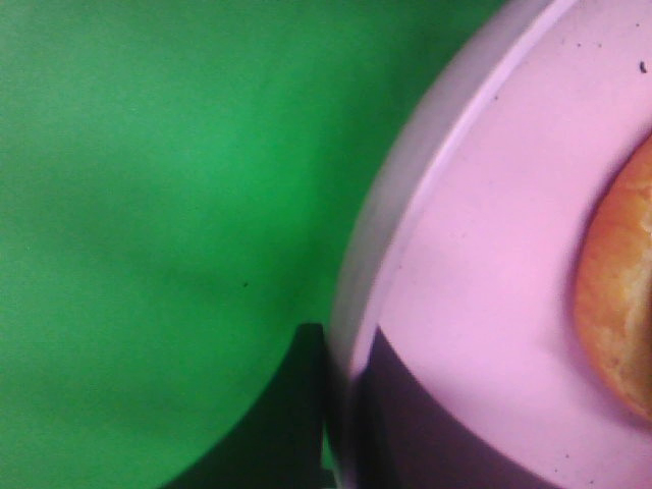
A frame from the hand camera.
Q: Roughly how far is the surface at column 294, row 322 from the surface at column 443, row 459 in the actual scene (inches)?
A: 6.2in
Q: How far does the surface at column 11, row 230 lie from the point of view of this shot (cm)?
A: 16.6cm
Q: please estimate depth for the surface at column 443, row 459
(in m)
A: 0.067m
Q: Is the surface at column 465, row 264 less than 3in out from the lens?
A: No
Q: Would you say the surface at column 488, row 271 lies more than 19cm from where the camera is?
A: No
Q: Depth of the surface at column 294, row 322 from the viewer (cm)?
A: 22.2cm
